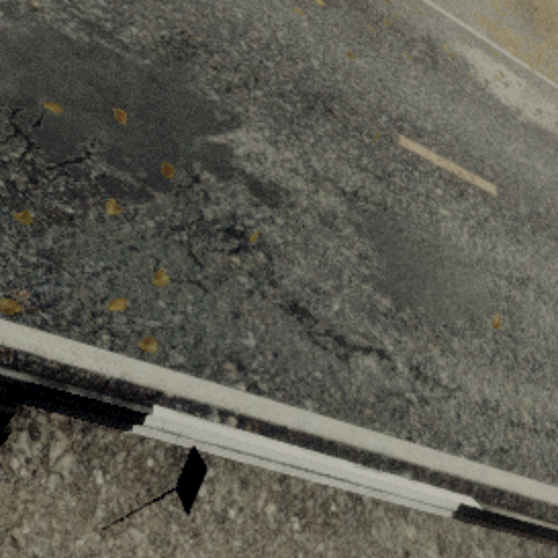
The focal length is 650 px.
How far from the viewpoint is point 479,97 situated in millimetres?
9304

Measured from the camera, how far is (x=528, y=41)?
12.0 m

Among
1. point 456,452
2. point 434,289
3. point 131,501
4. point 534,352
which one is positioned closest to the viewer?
point 131,501

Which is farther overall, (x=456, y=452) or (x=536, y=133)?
(x=536, y=133)

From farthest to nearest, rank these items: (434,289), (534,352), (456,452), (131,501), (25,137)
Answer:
(534,352)
(434,289)
(456,452)
(25,137)
(131,501)

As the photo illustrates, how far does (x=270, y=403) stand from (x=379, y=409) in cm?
107

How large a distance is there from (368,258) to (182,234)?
195 centimetres

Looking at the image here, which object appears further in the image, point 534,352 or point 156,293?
point 534,352

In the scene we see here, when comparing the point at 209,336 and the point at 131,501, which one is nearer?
the point at 131,501

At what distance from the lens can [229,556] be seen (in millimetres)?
4287

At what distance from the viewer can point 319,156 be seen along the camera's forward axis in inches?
259

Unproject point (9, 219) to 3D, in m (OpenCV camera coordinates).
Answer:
(-1.85, -0.39, 4.36)

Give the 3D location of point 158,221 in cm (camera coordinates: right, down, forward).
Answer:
(-96, -43, 507)

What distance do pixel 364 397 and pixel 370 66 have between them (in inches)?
171

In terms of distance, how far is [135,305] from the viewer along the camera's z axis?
4.62 metres

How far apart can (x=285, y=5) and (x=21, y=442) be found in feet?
19.0

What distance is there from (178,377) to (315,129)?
3269 mm

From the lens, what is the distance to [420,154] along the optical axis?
25.0 feet

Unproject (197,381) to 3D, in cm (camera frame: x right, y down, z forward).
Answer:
(-60, 75, 463)

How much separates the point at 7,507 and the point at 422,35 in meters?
8.12

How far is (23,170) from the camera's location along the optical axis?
181 inches

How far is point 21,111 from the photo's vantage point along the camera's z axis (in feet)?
15.8

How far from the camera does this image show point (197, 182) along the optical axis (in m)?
5.48
